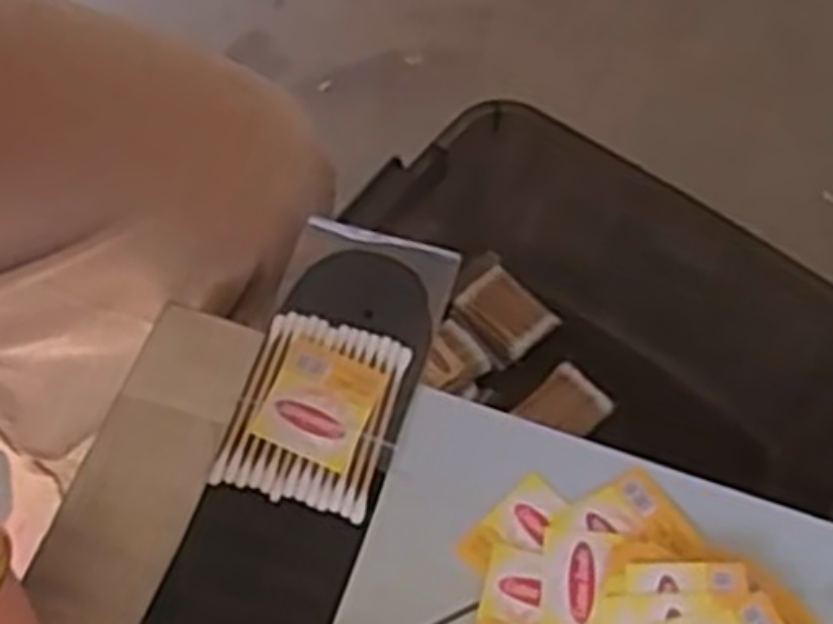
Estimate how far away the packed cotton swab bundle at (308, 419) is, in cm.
44.1
